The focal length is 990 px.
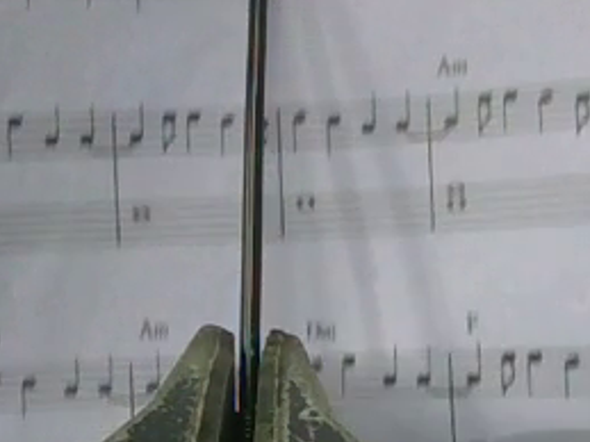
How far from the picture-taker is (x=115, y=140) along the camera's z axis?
0.530ft

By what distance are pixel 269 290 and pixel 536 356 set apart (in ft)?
0.142

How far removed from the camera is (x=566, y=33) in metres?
0.155

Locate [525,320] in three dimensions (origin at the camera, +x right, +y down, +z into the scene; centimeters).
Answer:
(3.6, 1.6, 15.4)

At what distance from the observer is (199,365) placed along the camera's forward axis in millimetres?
122

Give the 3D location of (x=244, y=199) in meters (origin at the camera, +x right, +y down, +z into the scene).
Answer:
(-0.008, -0.003, 0.161)

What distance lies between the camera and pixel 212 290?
16.2 cm

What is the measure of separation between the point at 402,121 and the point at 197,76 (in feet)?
0.113

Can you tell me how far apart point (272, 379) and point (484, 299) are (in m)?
0.049

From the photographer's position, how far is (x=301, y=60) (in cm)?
16.0

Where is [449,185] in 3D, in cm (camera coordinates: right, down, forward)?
(2.5, -0.6, 15.7)

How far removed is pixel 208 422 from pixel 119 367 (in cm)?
6.2

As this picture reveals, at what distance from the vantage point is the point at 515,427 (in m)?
0.152

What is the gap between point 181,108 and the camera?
0.531 feet

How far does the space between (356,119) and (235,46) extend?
0.076 feet

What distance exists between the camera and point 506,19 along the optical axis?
15.6cm

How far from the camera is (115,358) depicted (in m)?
0.162
